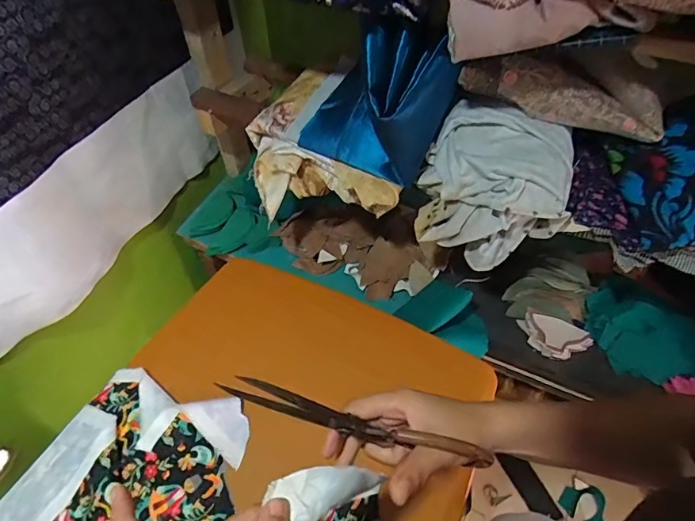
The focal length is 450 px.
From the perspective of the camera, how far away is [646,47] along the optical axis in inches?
17.54

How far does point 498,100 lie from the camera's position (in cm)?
58.6

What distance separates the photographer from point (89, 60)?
0.683m

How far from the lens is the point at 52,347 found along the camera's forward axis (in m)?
0.856

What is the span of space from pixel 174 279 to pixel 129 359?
208 millimetres

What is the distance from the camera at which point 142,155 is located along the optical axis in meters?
0.840

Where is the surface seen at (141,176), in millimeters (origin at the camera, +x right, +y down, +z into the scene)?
(-392, -159, 853)

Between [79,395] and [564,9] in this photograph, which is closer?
[564,9]

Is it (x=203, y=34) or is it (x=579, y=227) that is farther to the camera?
(x=203, y=34)

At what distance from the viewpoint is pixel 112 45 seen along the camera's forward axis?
707 mm

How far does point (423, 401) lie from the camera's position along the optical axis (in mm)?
336

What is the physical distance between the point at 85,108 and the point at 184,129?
0.230 meters

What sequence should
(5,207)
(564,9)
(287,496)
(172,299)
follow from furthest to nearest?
1. (172,299)
2. (5,207)
3. (564,9)
4. (287,496)

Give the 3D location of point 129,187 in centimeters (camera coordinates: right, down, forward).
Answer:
(-40.4, -13.6, 83.1)

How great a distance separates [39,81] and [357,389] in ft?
2.069

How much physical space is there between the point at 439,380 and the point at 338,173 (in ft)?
1.097

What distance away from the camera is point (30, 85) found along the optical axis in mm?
616

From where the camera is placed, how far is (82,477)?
1.787ft

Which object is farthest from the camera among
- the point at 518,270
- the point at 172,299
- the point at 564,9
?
the point at 172,299

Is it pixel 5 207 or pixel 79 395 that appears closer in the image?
pixel 5 207

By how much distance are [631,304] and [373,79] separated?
1.927ft

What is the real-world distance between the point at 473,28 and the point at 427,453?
0.399 metres

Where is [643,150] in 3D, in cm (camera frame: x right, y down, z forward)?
(36.1, -13.4, 54.7)
